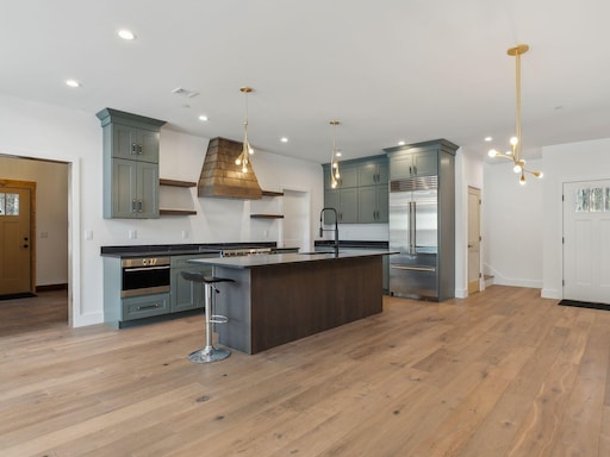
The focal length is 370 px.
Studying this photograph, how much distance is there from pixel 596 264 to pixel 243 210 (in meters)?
6.03

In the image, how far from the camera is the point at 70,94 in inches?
170

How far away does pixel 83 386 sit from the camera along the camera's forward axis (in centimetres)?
299

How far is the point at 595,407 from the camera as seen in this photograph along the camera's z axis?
243 centimetres

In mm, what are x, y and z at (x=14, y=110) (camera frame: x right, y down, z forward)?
(-3304, -1349, 4468)

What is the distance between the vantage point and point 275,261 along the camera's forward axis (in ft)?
12.6

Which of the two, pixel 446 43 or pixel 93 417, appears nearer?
pixel 93 417

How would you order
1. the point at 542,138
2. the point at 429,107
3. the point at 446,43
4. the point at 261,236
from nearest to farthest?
the point at 446,43 < the point at 429,107 < the point at 542,138 < the point at 261,236

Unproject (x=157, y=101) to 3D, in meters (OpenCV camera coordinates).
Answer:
(-1.72, -1.48, 4.50)

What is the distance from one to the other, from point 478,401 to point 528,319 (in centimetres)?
289

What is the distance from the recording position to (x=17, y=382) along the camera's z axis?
3.09 metres

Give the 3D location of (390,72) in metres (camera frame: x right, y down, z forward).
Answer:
(0.82, -1.50, 3.56)

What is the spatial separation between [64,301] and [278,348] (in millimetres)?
4736

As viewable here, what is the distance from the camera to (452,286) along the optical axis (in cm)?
652

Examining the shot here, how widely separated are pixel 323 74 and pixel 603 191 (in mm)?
5256

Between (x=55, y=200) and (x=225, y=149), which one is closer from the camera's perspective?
(x=225, y=149)

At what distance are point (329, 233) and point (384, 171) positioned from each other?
187 centimetres

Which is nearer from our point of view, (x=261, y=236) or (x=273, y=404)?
(x=273, y=404)

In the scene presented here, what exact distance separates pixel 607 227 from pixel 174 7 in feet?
22.2

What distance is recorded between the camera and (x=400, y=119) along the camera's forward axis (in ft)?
16.6

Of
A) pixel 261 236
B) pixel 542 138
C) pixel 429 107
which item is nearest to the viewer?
pixel 429 107

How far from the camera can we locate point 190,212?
5781 mm

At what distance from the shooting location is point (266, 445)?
2090 mm
